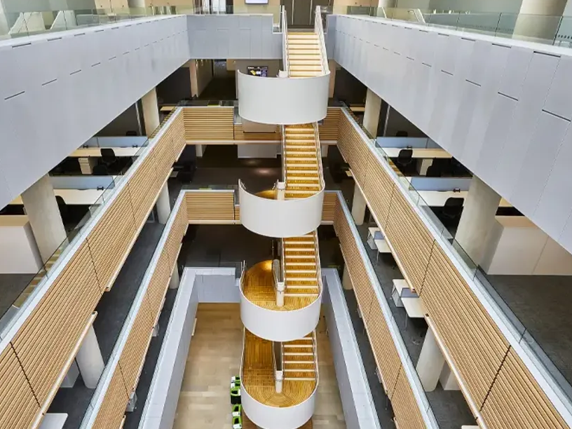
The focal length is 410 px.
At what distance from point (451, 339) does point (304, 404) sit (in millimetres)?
5063

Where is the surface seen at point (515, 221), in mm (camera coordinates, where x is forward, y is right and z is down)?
(6741, 3565, 124)

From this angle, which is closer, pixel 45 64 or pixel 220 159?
pixel 45 64

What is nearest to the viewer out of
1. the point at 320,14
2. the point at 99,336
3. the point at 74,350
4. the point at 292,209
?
the point at 74,350

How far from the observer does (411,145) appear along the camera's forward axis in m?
12.2

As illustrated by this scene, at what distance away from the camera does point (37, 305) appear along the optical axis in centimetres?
493

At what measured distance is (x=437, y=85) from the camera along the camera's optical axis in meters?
6.98

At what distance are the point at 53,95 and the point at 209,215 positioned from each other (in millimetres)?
9361

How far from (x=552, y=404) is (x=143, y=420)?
7.88 metres

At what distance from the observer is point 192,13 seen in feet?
47.1

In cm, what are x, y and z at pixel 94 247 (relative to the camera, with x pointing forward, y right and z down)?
(675, -322, 56)

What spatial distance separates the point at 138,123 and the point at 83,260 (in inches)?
387

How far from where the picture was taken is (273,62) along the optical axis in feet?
70.4

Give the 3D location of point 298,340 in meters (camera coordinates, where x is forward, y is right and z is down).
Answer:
(11.66, 0.32, 3.56)

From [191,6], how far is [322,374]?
42.6ft

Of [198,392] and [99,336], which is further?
[198,392]

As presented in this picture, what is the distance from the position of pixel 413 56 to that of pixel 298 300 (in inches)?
245

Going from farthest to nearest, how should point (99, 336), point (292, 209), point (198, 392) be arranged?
point (198, 392) → point (292, 209) → point (99, 336)

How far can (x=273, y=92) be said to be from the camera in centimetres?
976

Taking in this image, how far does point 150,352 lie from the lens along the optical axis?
10.6 meters

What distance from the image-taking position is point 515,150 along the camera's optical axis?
16.2 ft

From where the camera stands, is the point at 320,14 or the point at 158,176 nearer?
the point at 158,176

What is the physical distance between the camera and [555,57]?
435 centimetres
